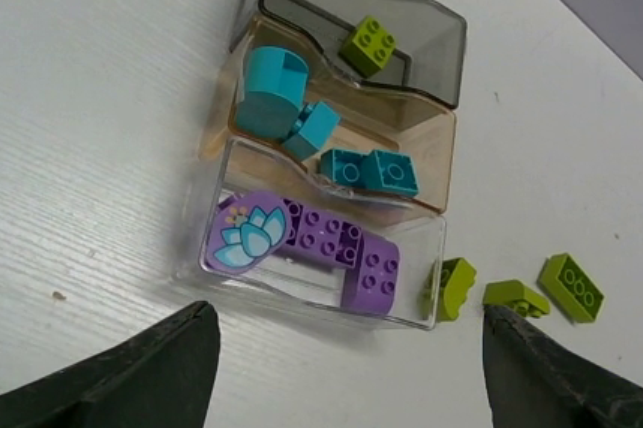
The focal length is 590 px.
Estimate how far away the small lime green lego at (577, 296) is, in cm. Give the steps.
Actual span ≈ 7.1 cm
Edge pixels: (547, 261), (595, 316)
Span in pixels = sqrt((595 - 547)^2 + (316 - 261)^2) = 73 px
Depth = focal length * actual span / span in pixels = 590 * 7.1 / 73 = 57.4 cm
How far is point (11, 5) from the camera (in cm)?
33.7
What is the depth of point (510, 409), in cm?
12.0
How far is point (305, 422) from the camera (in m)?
0.394
